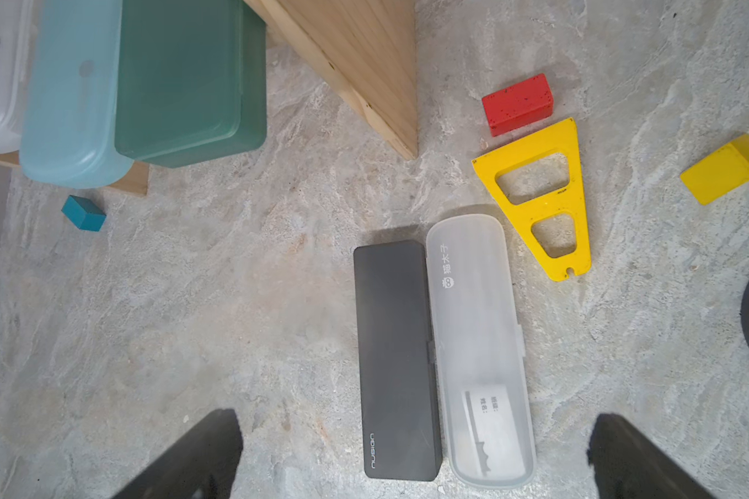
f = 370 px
Question: If the image were cropped to keep only x >= width / 2, would the yellow triangular block @ (558, 140) be cut out?
Answer: No

Question: Of right or left, which half of the picture contains the yellow triangular block @ (558, 140)?
Answer: Right

